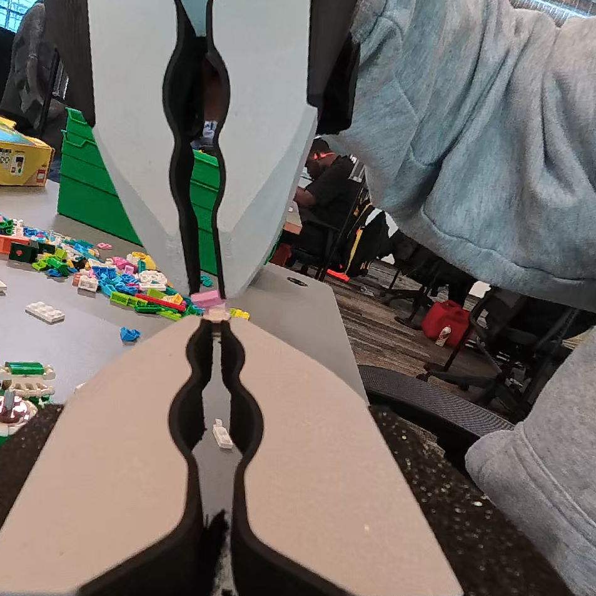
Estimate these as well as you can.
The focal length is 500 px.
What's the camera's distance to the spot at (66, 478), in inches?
roughly 2.8 in

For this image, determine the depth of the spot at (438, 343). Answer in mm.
roughly 4173 mm

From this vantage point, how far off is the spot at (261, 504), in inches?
roughly 2.8 in

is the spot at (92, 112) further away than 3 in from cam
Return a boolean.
true

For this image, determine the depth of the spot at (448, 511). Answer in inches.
roughly 3.0 in

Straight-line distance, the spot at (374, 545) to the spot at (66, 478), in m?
roughly 0.047 m

